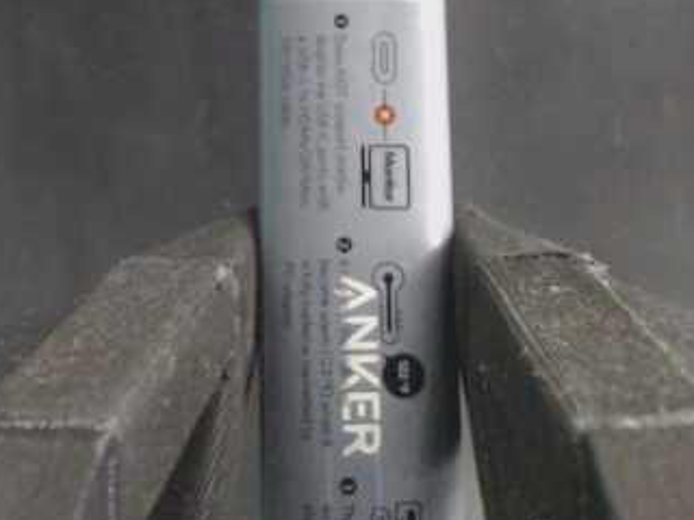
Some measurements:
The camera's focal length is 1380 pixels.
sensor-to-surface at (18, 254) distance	33 centimeters
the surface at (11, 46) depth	34 centimeters
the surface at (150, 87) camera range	34 centimeters
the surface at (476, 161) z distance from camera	33 centimeters
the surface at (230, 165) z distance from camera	33 centimeters
